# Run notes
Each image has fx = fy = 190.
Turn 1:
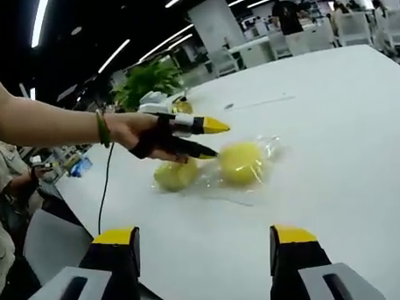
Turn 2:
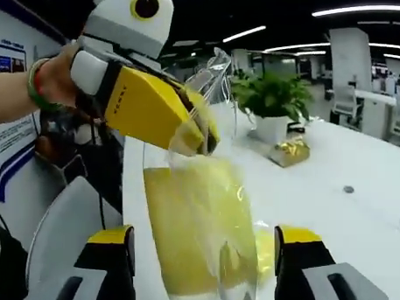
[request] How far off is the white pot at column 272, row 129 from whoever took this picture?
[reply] 0.75 metres, roughly.
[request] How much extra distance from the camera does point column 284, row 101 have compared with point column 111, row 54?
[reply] Roughly 0.58 metres.
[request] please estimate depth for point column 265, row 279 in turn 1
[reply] 0.17 metres from the camera.
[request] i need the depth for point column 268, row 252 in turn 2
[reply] About 0.27 metres from the camera.
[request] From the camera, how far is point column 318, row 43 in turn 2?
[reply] Somewhere near 3.84 metres.
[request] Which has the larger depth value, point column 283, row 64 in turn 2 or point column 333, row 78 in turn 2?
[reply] That would be point column 283, row 64 in turn 2.
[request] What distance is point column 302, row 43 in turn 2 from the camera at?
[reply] 4.11 metres, roughly.
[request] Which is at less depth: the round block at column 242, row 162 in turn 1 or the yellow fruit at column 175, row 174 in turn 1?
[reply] The round block is closer.
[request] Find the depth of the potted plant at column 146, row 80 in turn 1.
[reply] Close to 0.85 metres.
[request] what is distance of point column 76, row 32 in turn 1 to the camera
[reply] The depth is 2.56 metres.
